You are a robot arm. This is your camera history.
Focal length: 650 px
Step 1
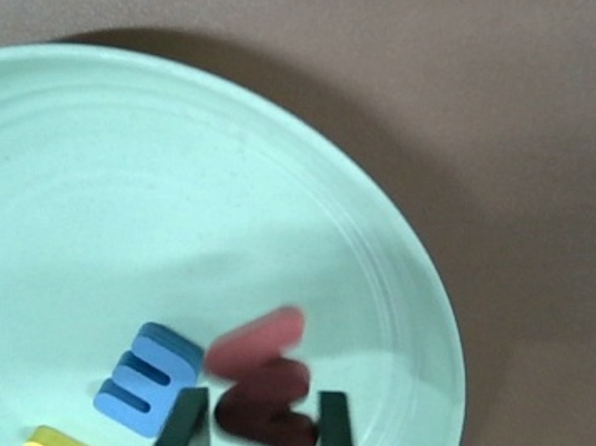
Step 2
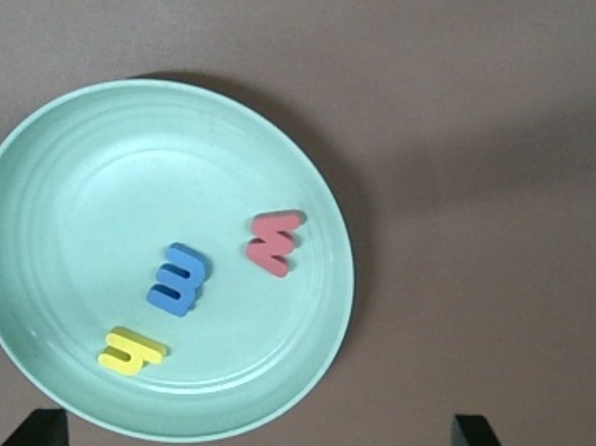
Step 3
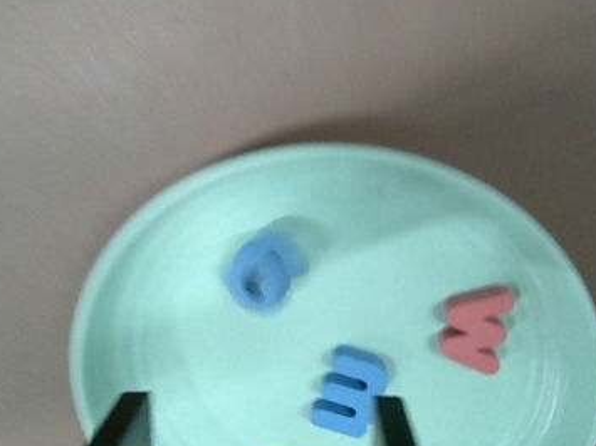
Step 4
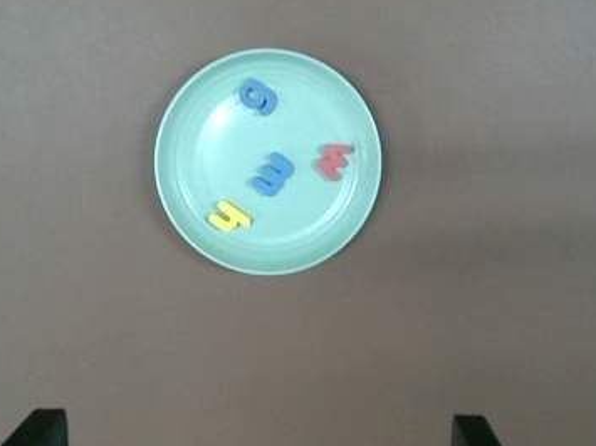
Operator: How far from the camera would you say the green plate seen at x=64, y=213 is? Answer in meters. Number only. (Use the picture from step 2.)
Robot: 0.350
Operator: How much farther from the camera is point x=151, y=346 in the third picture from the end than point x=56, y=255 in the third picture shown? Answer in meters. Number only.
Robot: 0.101
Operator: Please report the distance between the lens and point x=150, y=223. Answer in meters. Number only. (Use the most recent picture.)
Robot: 0.602
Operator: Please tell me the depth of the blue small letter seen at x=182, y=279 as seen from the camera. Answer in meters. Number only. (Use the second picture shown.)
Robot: 0.348
